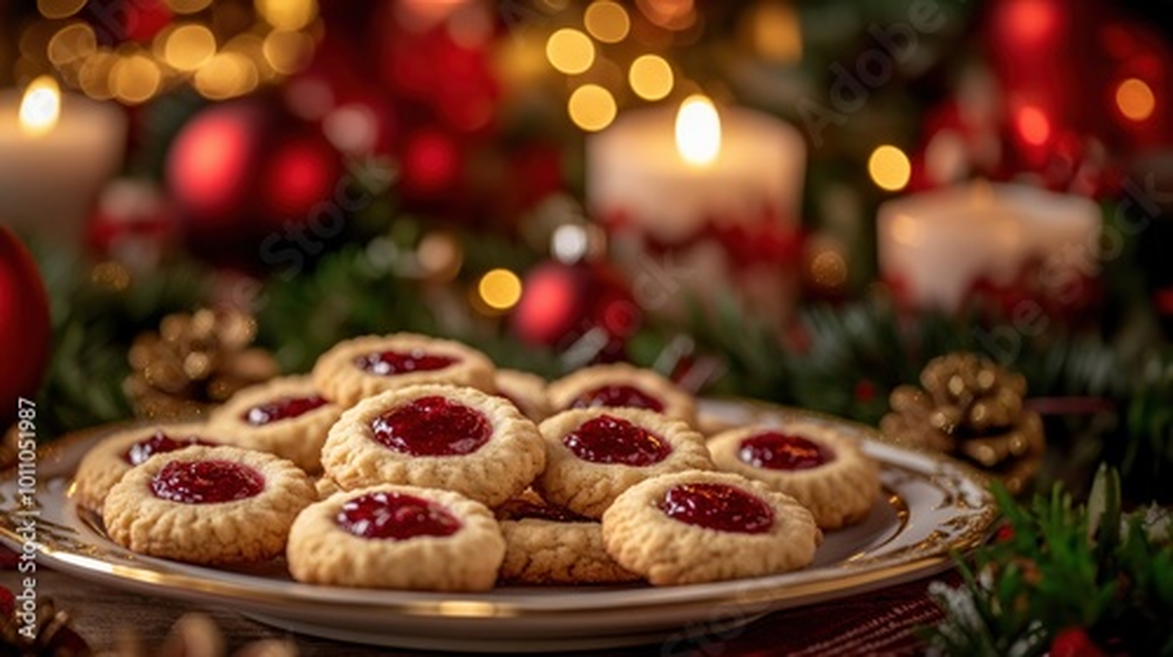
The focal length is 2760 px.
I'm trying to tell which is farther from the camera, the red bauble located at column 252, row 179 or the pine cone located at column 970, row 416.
the red bauble
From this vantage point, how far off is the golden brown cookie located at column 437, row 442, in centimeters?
~69 cm
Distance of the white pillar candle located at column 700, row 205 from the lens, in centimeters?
~97 cm
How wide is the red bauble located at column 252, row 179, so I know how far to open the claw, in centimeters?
~6 cm
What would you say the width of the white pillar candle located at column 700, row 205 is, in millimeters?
~77 mm
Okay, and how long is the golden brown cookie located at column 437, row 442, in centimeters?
~5 cm
